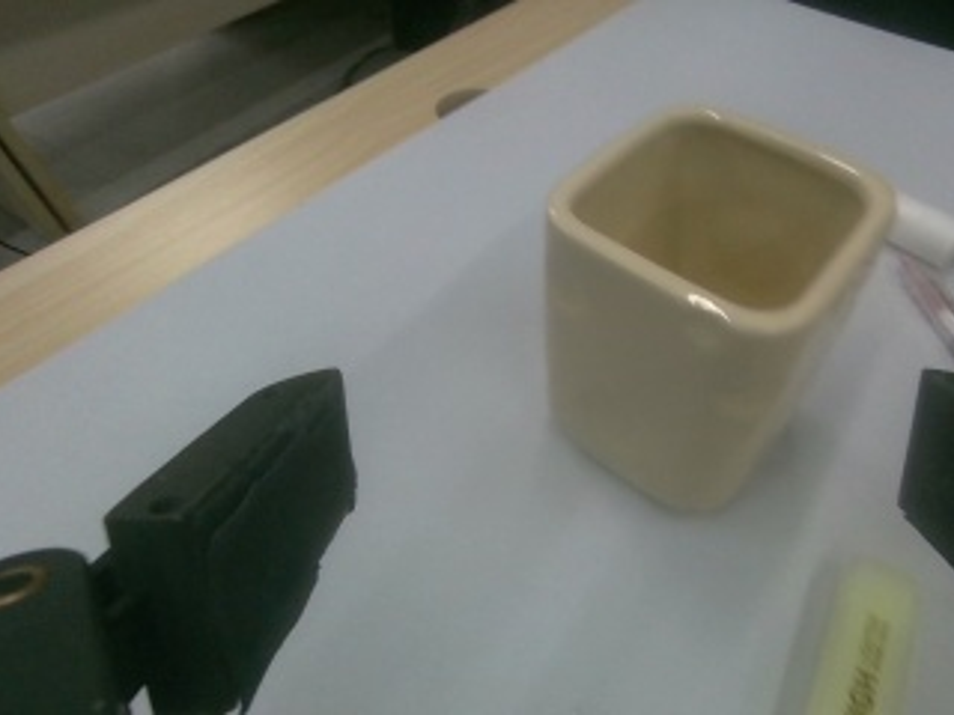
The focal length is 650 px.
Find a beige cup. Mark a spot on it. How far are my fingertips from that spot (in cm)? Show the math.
Where the fingertips would meet: at (620, 395), depth ≈ 11.2 cm
Beige cup: at (716, 224), depth ≈ 23.1 cm
Ahead = object depth - fingertip depth = 23.1 - 11.2 = 11.9 cm
Right of the fingertips ≈ 4.6 cm
Down from the fingertips ≈ -5.4 cm
Total distance = sqrt(ahead^2 + right^2 + down^2) = sqrt(11.9^2 + 4.6^2 + (-5.4)^2) = 13.9 cm
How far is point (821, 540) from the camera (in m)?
0.229
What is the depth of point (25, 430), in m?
0.250
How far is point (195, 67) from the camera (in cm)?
169.9
